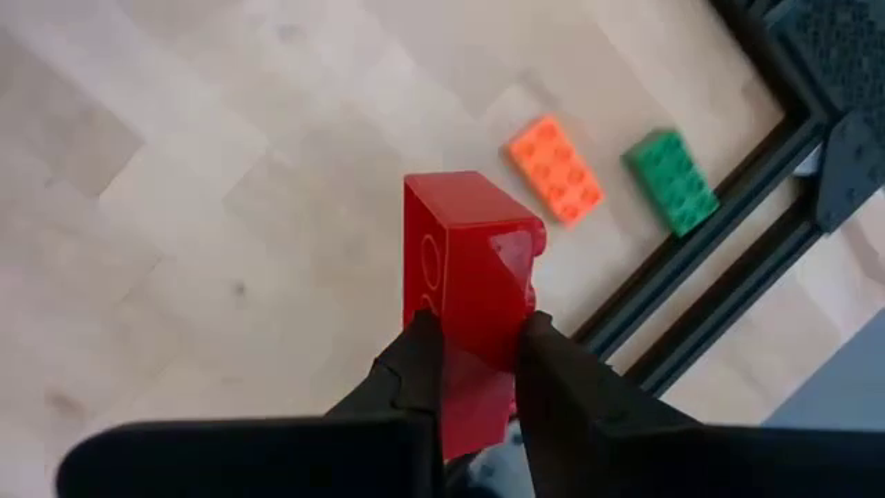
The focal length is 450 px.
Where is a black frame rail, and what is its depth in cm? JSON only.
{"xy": [705, 299], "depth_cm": 31.4}
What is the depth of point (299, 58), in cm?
25.2
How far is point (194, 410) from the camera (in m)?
0.289
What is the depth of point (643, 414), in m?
0.060
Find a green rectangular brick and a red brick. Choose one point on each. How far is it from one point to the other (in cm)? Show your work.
Green rectangular brick: at (669, 180), depth ~ 28.1 cm
Red brick: at (463, 282), depth ~ 9.2 cm
Offset in the image plane ~ 14.8 cm
Depth offset = 28.1 - 9.2 = 18.9 cm
Distance = sqrt(offset in the image plane**2 + depth offset**2) = sqrt(14.8**2 + 18.9**2) = 24.0 cm
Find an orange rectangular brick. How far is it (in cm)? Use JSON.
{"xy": [555, 169], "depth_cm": 26.9}
